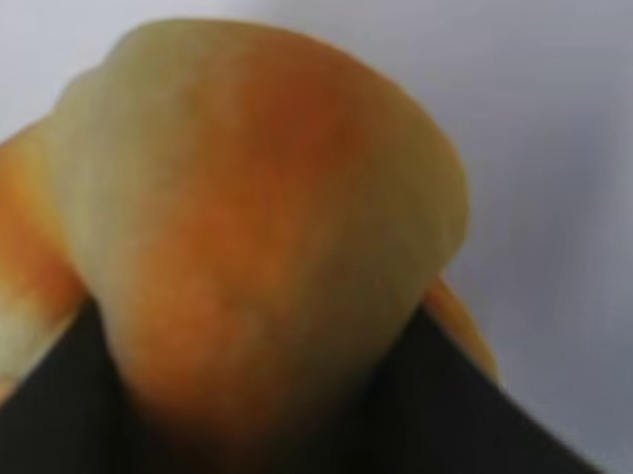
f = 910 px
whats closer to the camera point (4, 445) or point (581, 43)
point (4, 445)

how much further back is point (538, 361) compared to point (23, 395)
14.5 cm

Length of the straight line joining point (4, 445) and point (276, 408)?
2.8 cm

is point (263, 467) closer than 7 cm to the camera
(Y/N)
N

